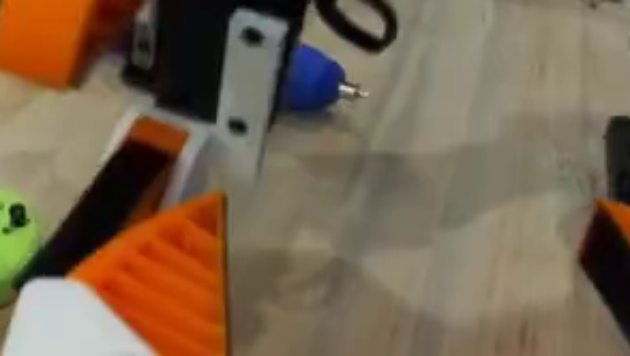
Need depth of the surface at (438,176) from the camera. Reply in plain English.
Maybe 0.517 m.
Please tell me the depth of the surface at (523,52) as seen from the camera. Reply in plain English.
The depth is 0.695 m.
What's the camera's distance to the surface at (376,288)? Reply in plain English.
0.421 m.
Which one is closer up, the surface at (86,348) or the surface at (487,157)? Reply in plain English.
The surface at (86,348).
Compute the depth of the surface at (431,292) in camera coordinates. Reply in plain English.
Approximately 0.425 m.
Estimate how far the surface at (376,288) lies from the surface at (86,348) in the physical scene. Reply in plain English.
My estimate is 0.301 m.
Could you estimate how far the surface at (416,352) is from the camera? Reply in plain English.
Depth: 0.388 m.
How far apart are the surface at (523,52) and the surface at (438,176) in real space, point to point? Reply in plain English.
Roughly 0.230 m.
